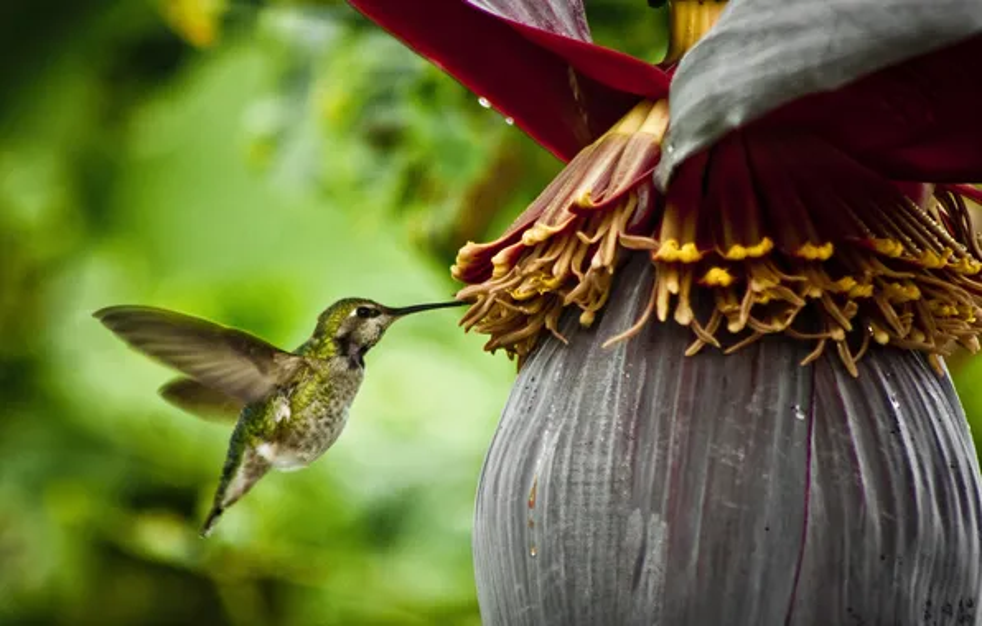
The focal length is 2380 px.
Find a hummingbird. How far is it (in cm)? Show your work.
Position in the image: (262, 381)
Opposite edges: (101, 322), (463, 302)
Span in the image = sqrt((463 - 101)^2 + (322 - 302)^2) = 363 px
Physical span ≈ 8.9 cm
Depth = focal length * physical span / span in the image = 2380 * 8.9 / 363 = 58.4 cm
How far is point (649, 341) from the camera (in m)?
0.425
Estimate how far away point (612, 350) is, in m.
0.427
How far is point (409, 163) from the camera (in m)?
0.710
